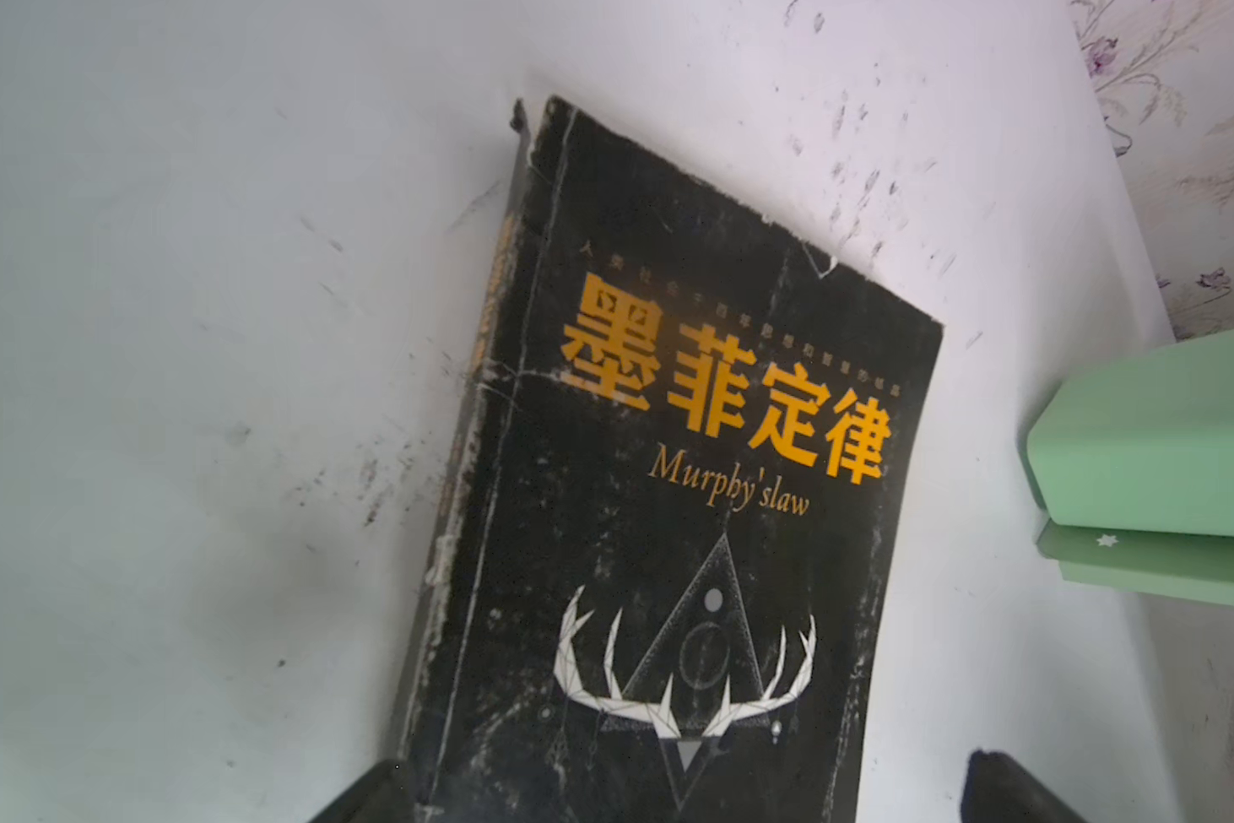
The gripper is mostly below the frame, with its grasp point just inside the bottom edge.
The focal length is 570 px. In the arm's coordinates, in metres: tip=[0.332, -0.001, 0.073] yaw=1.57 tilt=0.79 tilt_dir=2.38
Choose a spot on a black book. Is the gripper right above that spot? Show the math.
Black book: pixel (635, 701)
Going straight down, the gripper lands at: (567, 708)
Error right in the image ~ 0.019 m
Error up in the image ~ -0.002 m
Image right, in the arm's axes = (cos(yaw), sin(yaw)) = (cos(1.57), sin(1.57)) = (0.001, 1.000)
Image up, in the arm's axes = (-sin(yaw), cos(yaw)) = (-1.000, 0.001)
Move = error right * image right + error up * image up = 0.019 * (0.001, 1.000) + (-0.002) * (-1.000, 0.001) = (0.002, 0.019) m
New position = tip + move = (0.332, -0.001) + (0.002, 0.019) = (0.334, 0.018) m
Distance to move = sqrt(0.002**2 + 0.019**2) = 0.019 m
Lined up (within 0.02 m)? 0.019 < 0.02, so yes
